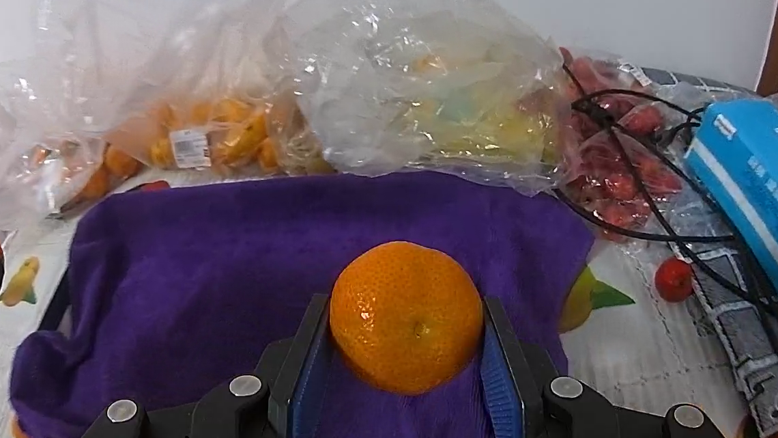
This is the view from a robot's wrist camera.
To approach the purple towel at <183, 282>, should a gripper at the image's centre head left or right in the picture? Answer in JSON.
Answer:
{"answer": "left"}
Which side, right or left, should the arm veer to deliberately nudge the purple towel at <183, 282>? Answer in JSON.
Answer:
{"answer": "left"}
